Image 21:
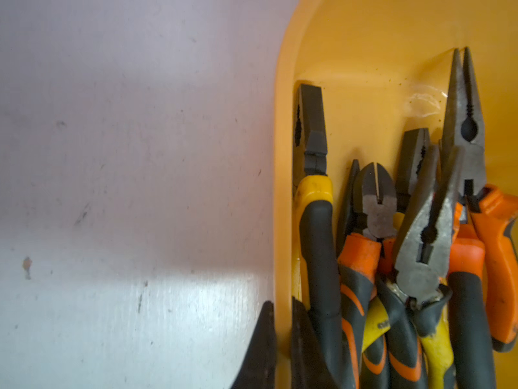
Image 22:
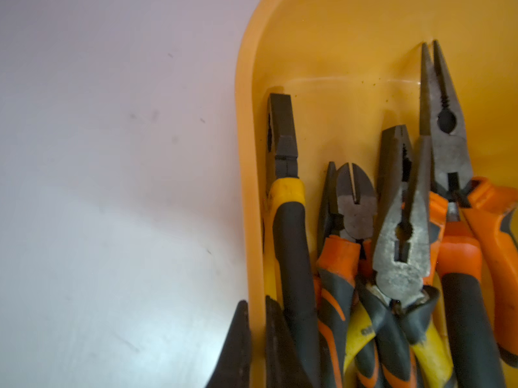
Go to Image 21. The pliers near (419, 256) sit 0.109 m from the camera.
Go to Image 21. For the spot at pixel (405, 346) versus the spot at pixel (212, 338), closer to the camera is the spot at pixel (405, 346).
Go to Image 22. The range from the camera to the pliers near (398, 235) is 0.118 m.
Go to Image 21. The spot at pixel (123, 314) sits 0.133 m from the camera.
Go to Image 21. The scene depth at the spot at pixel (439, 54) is 0.119 m.
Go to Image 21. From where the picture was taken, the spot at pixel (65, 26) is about 0.116 m away.
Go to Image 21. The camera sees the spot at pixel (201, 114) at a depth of 0.127 m.
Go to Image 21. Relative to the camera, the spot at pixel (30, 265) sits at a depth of 0.125 m.
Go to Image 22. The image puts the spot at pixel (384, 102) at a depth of 0.147 m.
